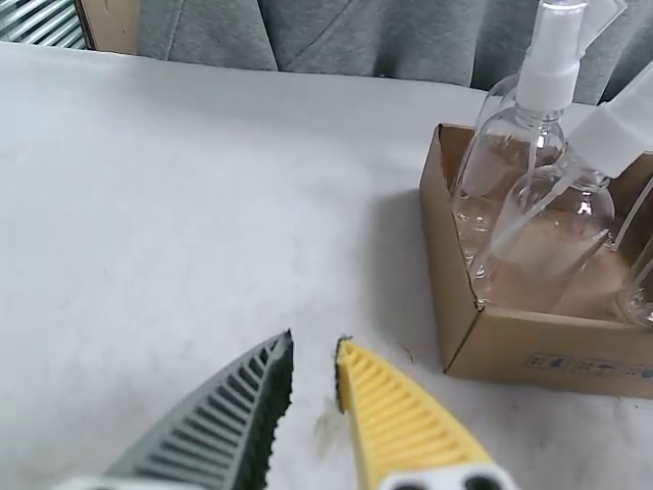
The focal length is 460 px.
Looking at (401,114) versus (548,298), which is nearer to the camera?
(548,298)

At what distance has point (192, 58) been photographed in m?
0.437

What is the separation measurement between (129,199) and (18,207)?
5.8cm

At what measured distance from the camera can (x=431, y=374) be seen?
214mm

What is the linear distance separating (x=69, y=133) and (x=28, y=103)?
1.99 inches

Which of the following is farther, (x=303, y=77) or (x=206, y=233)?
(x=303, y=77)

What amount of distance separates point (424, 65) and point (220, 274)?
0.987ft

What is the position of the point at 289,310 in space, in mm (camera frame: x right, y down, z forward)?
(-19, 33, 231)

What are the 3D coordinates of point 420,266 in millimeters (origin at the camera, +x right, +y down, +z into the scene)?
(53, 12, 261)

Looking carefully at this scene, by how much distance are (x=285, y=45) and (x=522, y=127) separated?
30.6cm

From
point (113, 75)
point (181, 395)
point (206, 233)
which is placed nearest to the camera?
point (181, 395)

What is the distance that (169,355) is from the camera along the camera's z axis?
8.16 inches

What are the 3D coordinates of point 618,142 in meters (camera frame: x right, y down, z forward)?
(0.097, -0.035, 0.154)

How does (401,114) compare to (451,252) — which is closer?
(451,252)

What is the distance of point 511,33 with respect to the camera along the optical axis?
40.7 cm

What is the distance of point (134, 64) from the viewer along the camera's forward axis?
385 mm

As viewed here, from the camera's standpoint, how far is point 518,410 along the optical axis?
20.6cm

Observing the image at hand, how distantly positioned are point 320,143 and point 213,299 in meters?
0.156

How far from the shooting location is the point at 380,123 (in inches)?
14.38

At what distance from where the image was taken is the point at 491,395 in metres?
0.210

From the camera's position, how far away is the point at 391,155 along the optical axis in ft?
1.100

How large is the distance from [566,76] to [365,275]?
0.430ft

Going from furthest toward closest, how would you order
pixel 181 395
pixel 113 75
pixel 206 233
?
pixel 113 75 > pixel 206 233 > pixel 181 395
